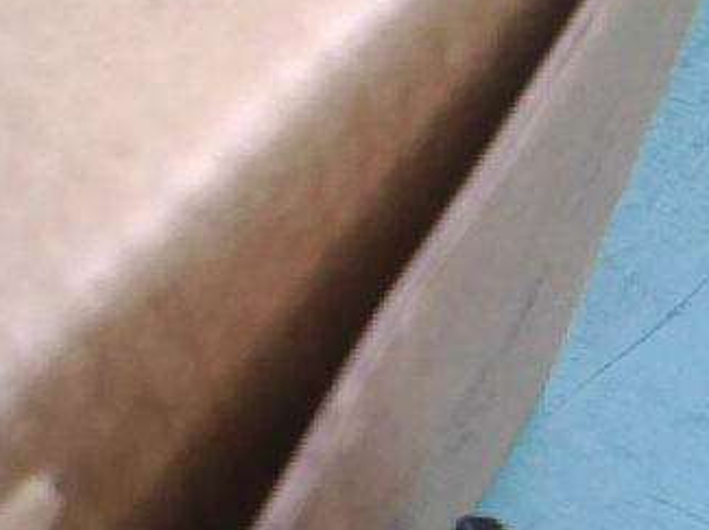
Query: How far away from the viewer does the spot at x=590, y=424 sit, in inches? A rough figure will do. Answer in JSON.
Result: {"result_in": 10}
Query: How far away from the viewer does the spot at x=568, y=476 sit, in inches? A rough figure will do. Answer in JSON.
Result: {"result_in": 10}
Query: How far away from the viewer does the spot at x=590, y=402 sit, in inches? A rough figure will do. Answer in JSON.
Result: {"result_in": 10}
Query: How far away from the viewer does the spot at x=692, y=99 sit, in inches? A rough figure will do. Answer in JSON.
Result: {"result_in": 11}
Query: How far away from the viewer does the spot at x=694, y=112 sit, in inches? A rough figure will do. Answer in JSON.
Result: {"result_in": 11}
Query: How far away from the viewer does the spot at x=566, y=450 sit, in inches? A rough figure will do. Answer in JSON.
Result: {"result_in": 10}
